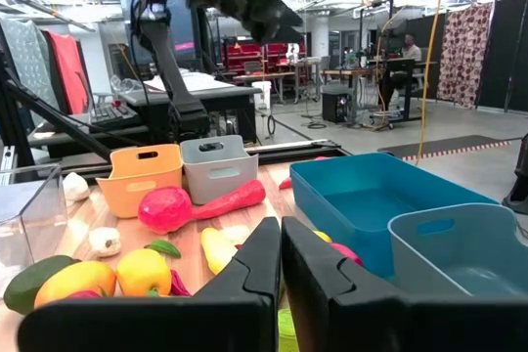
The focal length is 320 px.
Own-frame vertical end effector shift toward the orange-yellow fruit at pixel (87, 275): down
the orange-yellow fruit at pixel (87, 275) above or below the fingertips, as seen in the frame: below
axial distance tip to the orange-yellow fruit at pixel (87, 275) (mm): 150
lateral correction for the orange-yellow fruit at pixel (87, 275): left
